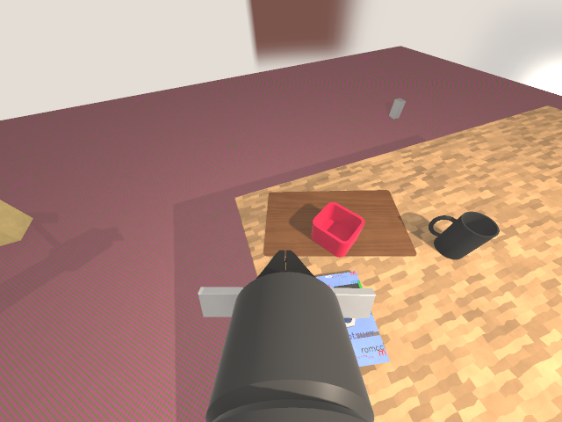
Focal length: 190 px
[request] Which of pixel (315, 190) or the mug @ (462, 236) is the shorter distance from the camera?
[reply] the mug @ (462, 236)
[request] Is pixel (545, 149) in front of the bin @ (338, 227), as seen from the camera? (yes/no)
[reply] no
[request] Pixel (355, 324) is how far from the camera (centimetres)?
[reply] about 39.3 centimetres
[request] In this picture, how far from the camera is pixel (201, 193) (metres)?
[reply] about 1.948 metres
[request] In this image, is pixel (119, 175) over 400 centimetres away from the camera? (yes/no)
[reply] no
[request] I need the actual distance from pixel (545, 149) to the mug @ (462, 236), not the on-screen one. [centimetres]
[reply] about 70.3 centimetres
